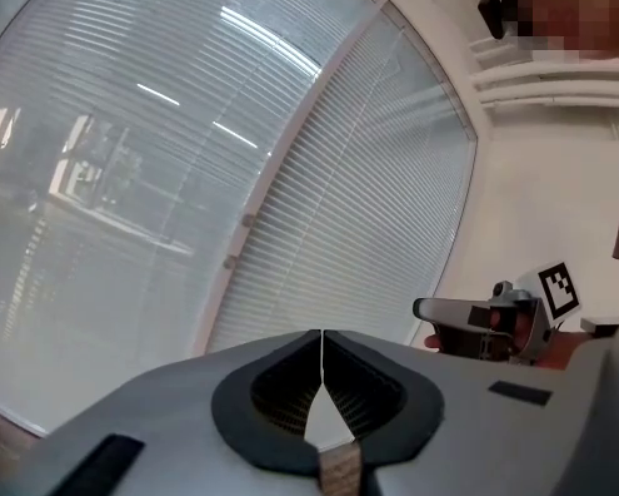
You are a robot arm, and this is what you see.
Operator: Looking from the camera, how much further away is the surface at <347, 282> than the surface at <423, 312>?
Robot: approximately 49.1cm
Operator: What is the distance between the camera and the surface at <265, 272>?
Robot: approximately 51.7cm
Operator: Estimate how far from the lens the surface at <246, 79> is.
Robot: approximately 36.4cm
